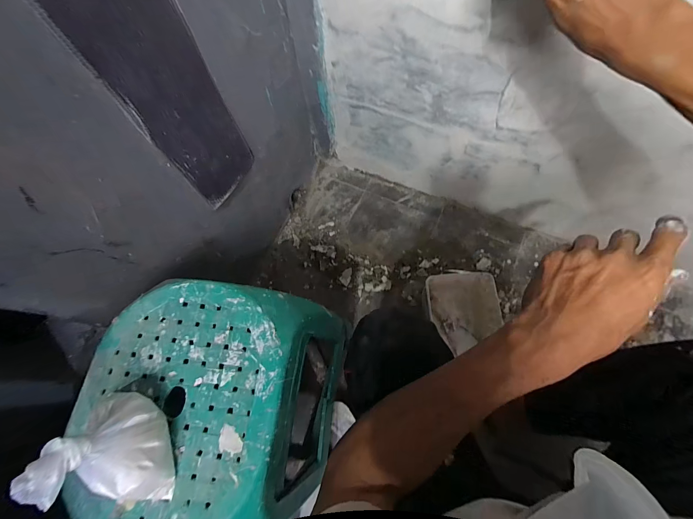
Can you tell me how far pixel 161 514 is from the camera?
13.16 inches

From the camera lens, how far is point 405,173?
3.134ft

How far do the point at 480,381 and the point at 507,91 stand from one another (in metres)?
0.570

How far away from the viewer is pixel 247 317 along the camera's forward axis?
40.0cm

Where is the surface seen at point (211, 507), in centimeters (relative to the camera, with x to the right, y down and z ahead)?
(-14.5, 26.9, 33.4)

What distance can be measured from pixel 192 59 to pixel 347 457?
550 mm

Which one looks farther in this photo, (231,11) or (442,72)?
(442,72)

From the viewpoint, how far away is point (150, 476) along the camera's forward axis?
313mm

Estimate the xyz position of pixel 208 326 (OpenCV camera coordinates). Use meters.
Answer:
(-0.179, 0.087, 0.405)

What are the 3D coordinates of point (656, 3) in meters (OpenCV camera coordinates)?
(0.268, -0.221, 0.265)

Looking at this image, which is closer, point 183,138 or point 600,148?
point 183,138

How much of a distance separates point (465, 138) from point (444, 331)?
1.604ft

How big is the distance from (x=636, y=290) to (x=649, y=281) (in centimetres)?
1.1

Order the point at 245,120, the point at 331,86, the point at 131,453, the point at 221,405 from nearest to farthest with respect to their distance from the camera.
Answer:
the point at 131,453
the point at 221,405
the point at 245,120
the point at 331,86

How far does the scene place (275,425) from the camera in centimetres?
36.6

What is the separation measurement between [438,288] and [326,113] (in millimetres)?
563

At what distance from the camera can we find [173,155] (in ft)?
1.570

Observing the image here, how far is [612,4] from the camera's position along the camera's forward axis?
28.0 cm

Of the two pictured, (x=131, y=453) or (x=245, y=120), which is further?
(x=245, y=120)

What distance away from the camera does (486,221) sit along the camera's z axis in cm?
95.2

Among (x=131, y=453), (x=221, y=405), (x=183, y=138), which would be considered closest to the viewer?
(x=131, y=453)

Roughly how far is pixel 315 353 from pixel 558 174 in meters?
0.724

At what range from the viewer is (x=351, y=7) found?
58.0 cm
